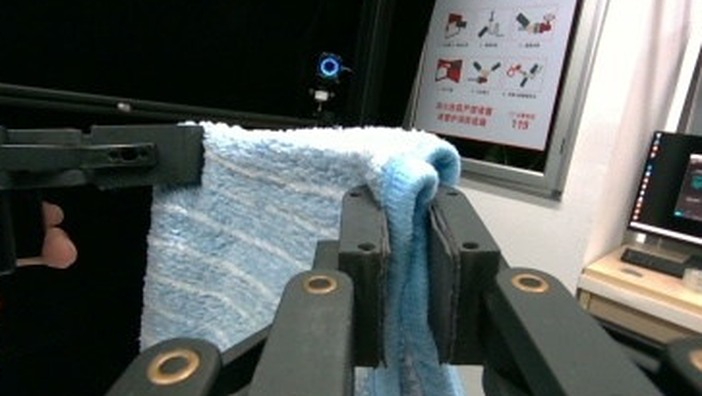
[request] Estimate the extra distance from the camera to the wall poster seen at (505, 47) compared with pixel (128, 26).
[reply] Estimated 12.6 inches.
[request] How far away from the viewer does pixel (273, 97) sit?
[reply] Looks like 50.8 inches.
[request] From the camera, how far is pixel (58, 356)?
[reply] About 46.9 inches from the camera.
[request] Give me the depth of pixel (405, 20).
[reply] Around 54.3 inches.
[request] Which is farther out, pixel (202, 113) or pixel (447, 294)?
[reply] Looks like pixel (202, 113).
[request] Pixel (209, 176) is how far from the camera?
[reply] I'd say 6.8 inches.
[request] How far apart are the wall poster seen at (505, 47) and pixel (405, 20) in real space, point to point?
[reply] My estimate is 13.4 inches.
